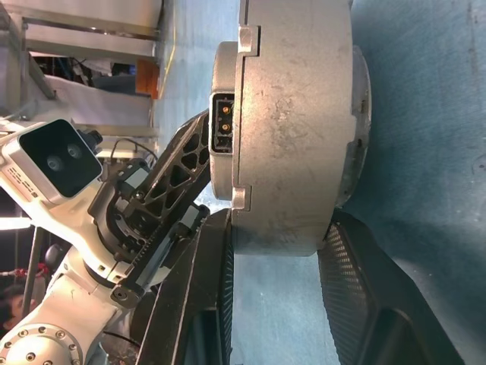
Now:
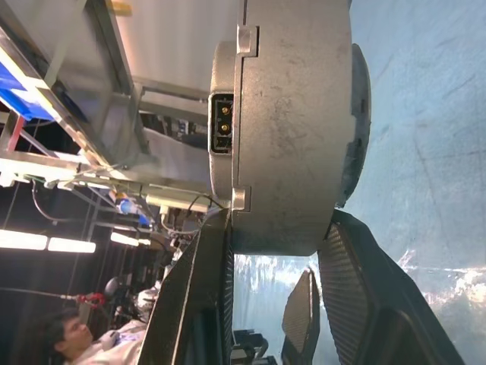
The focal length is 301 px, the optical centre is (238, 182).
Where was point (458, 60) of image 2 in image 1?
out of view
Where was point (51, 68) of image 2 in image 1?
out of view
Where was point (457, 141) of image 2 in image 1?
out of view
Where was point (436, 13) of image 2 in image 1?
out of view
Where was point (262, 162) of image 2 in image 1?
moved
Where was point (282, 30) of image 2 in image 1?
moved
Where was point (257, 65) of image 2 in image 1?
moved
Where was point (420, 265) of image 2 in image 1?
hidden
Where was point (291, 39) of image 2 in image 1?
moved
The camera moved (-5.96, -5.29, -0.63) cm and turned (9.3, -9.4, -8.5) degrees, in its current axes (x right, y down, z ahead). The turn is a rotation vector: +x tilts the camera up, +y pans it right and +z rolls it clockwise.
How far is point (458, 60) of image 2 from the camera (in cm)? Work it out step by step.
Same point in image 1: out of view, so can't triangulate
Depth by eye ≈ 18.9 cm
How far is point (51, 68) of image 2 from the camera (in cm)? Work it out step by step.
Same point in image 1: out of view, so can't triangulate
Depth by eye ≈ 44.5 cm
